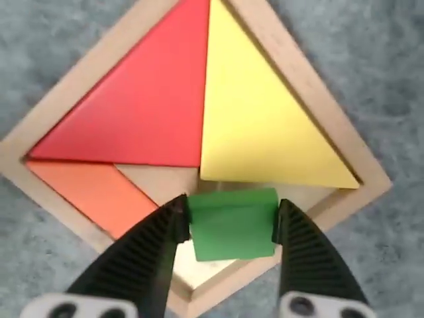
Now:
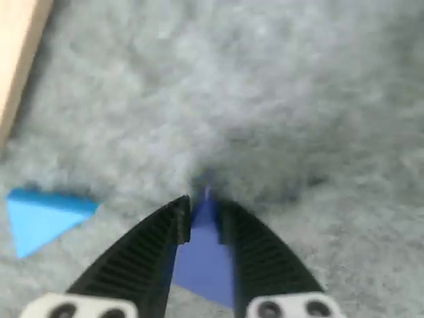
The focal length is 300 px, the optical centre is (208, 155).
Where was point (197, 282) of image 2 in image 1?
out of view
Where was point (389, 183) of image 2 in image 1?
out of view
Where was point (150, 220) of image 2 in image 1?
on the gripper
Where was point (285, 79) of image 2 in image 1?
[393, 301]
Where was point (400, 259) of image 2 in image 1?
out of view
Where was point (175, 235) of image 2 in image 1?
on the gripper
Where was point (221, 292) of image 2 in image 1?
out of view
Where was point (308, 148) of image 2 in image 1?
out of view
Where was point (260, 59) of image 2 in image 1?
[384, 289]
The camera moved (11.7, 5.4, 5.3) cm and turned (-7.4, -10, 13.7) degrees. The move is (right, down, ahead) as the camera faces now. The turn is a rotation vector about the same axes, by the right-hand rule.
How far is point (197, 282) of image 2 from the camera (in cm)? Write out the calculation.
Match in image 1: out of view, so can't triangulate
Estimated depth ~ 13.2 cm
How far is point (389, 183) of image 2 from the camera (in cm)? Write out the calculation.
Match in image 1: out of view, so can't triangulate
Estimated depth ~ 11.0 cm
